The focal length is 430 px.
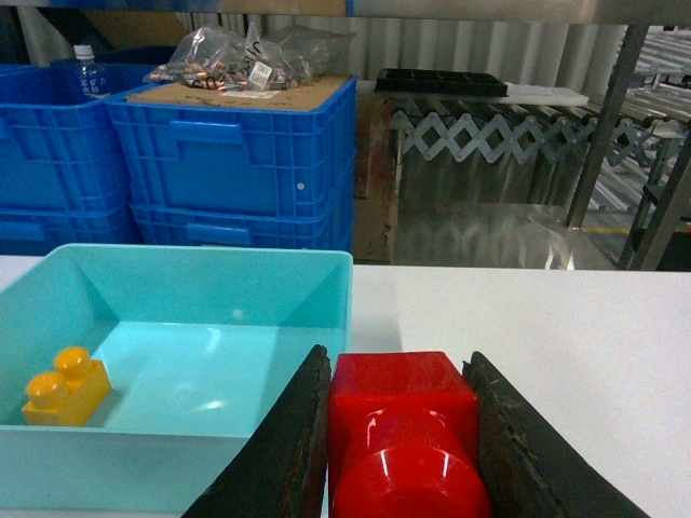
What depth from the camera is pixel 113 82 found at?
91.4cm

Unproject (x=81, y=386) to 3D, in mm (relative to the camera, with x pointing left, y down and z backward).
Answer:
(231, 101, -371)

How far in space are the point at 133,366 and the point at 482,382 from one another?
0.445m

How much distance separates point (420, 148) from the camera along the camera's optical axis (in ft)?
4.873

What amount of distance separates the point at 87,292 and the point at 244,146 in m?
0.275

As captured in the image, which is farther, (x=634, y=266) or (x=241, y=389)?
(x=634, y=266)

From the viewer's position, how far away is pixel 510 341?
50.9 cm

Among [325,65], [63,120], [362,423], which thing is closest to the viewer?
[362,423]

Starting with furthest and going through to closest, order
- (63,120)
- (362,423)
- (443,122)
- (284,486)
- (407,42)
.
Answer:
(407,42) → (443,122) → (63,120) → (362,423) → (284,486)

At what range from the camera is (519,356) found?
49.0 cm

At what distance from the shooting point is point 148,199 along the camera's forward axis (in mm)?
680

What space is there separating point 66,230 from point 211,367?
0.407 metres

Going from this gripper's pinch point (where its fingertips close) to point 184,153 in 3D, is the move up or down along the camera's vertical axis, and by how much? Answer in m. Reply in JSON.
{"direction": "up", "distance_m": 0.192}

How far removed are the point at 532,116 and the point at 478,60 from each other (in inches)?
24.46

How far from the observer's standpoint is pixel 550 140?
59.67 inches

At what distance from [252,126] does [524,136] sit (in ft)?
3.983

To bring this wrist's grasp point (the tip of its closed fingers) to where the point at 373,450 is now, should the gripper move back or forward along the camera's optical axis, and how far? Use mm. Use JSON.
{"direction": "back", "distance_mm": 27}

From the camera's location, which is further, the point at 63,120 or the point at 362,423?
the point at 63,120

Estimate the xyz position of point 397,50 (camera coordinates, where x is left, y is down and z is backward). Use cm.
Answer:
(-20.7, -97.6, -192.2)

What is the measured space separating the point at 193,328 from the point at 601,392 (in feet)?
1.472

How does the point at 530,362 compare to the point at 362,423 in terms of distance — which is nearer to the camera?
the point at 362,423

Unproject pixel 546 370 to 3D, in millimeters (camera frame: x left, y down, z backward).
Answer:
(-213, 111, -472)

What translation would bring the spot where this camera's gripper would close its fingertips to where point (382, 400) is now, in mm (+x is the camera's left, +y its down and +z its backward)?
(3, 3, 16)

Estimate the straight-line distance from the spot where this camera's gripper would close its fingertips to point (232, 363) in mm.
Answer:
387

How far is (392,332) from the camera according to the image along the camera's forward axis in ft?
1.668

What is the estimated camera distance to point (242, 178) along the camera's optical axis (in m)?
0.642

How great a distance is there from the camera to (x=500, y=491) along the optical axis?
0.067 meters
